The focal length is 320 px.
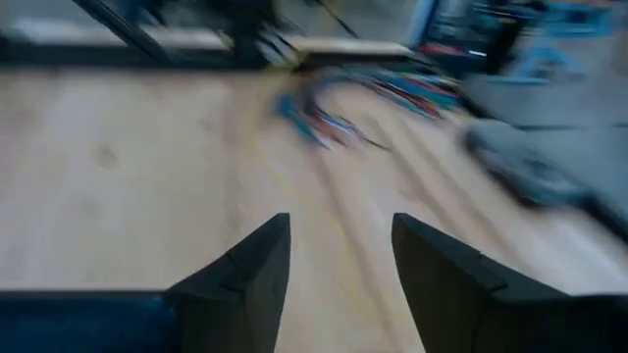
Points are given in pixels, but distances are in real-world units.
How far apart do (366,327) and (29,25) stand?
0.67 meters

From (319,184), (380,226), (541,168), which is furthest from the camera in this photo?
(541,168)

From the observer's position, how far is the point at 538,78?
3.13 metres

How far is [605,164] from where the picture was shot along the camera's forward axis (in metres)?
2.09

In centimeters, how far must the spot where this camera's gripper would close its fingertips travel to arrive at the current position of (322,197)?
23.9

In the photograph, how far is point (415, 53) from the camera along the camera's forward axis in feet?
2.26

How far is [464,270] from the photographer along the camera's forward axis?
66 mm

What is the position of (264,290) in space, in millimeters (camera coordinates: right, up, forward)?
(-10, -25, 69)

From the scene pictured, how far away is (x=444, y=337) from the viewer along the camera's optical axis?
0.07 meters

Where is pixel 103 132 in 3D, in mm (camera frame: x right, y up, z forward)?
(-247, 52, 372)

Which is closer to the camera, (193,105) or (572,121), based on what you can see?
(193,105)

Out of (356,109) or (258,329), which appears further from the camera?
(356,109)

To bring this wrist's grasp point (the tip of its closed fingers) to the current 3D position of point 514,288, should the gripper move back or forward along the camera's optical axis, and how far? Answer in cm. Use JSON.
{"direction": "back", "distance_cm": 5.0}

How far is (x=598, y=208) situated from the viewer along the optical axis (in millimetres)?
381

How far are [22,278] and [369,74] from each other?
0.54 m

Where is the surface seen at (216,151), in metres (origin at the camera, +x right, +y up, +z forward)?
(-0.115, 0.031, 0.378)

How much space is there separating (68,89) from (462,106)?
0.61m

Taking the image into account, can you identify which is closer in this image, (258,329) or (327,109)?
(258,329)

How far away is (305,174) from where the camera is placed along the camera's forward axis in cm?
37.2

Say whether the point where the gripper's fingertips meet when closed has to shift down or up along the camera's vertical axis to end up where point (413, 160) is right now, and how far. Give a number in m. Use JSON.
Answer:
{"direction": "up", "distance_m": 0.041}

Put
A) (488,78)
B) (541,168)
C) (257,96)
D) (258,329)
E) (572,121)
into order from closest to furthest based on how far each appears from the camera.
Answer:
(258,329), (541,168), (257,96), (572,121), (488,78)

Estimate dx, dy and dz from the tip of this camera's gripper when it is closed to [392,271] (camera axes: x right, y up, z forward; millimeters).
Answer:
(62, -67, 180)

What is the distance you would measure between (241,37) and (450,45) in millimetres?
2264

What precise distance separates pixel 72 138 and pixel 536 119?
9.653 feet

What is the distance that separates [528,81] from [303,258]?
3.61m

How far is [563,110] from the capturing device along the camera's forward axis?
265.3cm

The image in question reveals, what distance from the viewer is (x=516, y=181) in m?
0.39
